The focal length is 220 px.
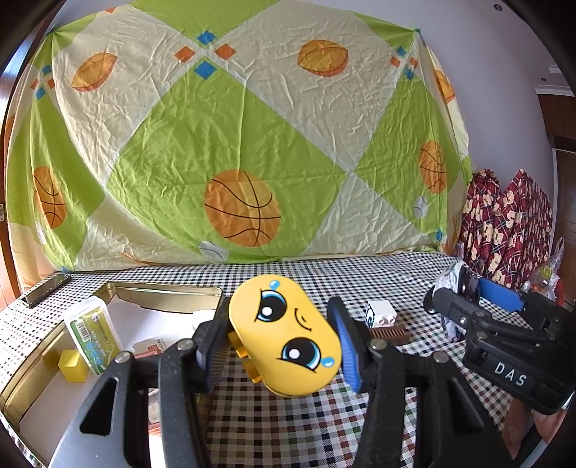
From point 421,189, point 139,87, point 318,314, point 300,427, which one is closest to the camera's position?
point 318,314

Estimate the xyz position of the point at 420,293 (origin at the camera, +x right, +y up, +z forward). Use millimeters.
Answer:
(265, -90, 352)

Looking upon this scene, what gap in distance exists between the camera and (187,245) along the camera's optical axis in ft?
1.459

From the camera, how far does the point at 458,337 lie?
0.370ft

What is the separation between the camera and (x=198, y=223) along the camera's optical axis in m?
0.418

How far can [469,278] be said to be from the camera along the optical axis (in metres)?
0.134

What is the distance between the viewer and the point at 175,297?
0.914 ft

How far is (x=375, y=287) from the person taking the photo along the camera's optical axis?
1.274ft

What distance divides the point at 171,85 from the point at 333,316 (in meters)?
0.491

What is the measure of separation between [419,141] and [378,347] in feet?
2.071

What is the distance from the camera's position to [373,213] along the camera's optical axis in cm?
50.0

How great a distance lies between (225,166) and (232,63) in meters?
0.238

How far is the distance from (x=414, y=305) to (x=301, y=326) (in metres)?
0.317

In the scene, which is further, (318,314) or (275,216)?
(275,216)

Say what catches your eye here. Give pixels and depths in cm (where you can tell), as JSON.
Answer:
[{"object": "gold tin box", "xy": [169, 290], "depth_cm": 27.7}, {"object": "brown comb", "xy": [390, 331], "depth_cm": 23.8}, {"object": "yellow cube", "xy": [71, 365]}, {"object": "green-labelled white case", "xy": [93, 335]}, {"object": "white block", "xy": [379, 313], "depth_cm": 25.4}, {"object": "phone", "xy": [44, 290]}]

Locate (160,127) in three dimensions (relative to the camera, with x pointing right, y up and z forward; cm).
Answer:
(-23.9, 23.3, 33.8)

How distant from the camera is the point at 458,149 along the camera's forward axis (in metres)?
0.528

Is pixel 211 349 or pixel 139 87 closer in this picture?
pixel 211 349
